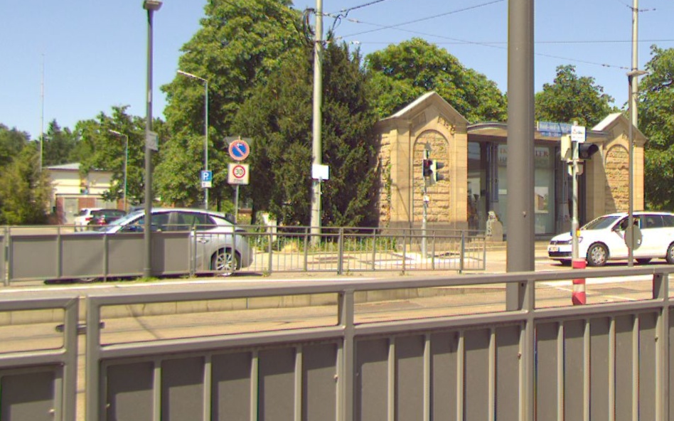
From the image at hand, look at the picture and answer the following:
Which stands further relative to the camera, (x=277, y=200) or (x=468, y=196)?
(x=468, y=196)

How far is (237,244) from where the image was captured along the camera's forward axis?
15.0m

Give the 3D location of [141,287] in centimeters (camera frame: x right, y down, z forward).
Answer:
(-269, 103, 1035)

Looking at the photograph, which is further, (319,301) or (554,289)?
(554,289)

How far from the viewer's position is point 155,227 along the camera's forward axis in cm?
1446

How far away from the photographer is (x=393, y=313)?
31.3 ft

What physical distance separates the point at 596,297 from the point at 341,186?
46.2 ft

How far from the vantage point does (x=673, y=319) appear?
8755 millimetres

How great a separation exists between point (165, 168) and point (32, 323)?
31124 mm

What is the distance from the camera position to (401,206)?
78.7 ft

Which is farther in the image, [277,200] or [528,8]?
[277,200]

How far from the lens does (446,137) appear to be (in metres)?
24.7

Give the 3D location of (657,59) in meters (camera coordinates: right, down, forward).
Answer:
(15.33, -7.00, 31.72)

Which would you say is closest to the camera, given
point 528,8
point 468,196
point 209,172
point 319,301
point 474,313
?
point 528,8

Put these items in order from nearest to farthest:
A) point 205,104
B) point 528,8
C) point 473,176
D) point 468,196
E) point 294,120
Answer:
point 528,8 < point 294,120 < point 473,176 < point 468,196 < point 205,104

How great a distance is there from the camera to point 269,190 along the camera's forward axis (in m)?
24.5

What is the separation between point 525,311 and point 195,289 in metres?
4.75

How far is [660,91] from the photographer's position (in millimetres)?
31021

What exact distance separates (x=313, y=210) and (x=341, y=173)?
1635 mm

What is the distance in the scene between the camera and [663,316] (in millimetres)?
8912

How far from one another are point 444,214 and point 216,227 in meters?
12.8

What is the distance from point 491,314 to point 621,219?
34.9ft

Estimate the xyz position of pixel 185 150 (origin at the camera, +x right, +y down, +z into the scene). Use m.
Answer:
(-7.85, -3.08, 38.64)
